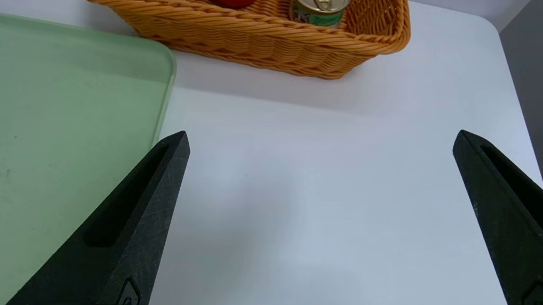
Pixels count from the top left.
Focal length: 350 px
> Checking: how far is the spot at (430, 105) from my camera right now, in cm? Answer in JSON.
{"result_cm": 38.9}
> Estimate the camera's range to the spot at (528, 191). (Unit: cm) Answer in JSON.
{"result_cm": 8.5}
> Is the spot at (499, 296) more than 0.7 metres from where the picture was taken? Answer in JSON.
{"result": false}
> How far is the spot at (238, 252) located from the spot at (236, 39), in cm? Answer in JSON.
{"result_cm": 19.1}
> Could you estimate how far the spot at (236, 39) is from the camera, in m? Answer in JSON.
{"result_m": 0.324}
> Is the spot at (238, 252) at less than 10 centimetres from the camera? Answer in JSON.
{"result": false}
